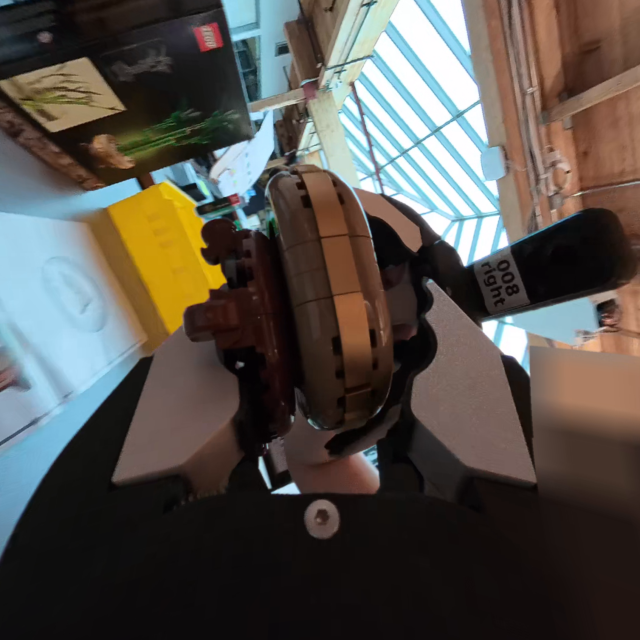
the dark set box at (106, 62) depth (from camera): 30.2 centimeters
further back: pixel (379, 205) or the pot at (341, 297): pixel (379, 205)
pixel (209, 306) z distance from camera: 7.9 centimeters
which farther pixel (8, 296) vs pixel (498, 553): pixel (8, 296)
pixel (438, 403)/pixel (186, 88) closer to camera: pixel (438, 403)
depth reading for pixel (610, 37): 181.1 centimeters
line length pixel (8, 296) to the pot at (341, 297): 31.9 centimeters
